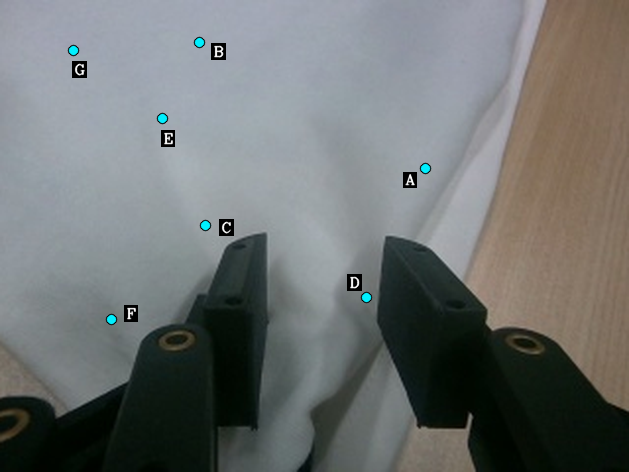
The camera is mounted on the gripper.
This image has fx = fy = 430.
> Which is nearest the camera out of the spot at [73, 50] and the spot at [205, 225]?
The spot at [205, 225].
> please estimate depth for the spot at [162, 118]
12 centimetres.
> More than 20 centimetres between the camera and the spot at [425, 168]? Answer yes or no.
No.
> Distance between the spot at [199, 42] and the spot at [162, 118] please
4 centimetres.
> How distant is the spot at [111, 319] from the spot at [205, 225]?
3 centimetres.
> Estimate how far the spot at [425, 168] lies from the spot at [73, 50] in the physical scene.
12 centimetres.
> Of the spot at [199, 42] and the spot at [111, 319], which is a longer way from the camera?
The spot at [199, 42].
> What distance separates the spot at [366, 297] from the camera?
10 centimetres.
